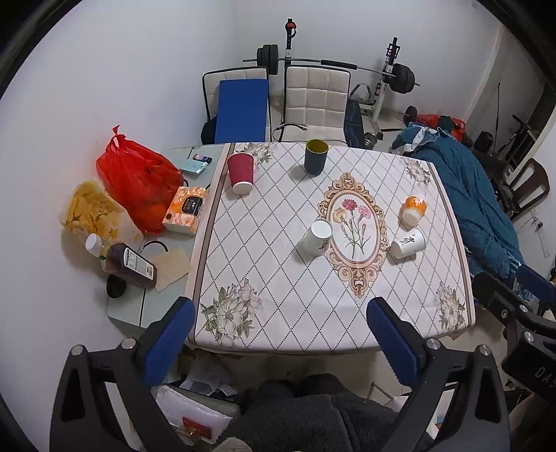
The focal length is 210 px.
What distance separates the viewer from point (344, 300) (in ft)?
1.64

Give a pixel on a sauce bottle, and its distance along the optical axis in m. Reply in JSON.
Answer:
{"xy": [130, 264], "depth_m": 0.403}

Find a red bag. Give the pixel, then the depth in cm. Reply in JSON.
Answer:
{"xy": [139, 174], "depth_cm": 48.7}

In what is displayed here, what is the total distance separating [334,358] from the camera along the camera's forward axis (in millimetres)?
1028

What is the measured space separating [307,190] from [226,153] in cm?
33.8

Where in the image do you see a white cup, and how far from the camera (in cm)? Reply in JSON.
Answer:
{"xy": [317, 236], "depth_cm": 48.4}

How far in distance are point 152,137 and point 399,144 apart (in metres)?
1.93

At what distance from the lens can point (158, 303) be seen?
1.615 feet

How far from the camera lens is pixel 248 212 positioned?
2.020ft

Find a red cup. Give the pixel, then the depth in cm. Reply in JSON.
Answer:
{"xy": [240, 173], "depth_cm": 60.3}

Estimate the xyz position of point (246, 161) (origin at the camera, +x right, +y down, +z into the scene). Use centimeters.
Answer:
(-10.0, -22.6, 61.9)

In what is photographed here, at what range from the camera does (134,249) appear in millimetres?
533

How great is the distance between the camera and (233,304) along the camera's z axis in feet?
1.63

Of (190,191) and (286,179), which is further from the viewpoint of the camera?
(286,179)

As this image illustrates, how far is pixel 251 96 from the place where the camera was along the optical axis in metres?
1.05

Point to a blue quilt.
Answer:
(476, 202)

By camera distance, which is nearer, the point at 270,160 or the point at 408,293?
the point at 408,293

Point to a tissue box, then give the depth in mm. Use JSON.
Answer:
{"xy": [186, 208], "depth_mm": 561}

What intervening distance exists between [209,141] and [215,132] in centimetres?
11.1

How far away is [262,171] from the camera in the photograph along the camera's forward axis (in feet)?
2.26

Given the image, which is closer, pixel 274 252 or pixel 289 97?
pixel 274 252

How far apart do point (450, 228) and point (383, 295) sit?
40.7 centimetres

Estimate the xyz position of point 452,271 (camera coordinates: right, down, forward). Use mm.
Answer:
(574, 120, 523)
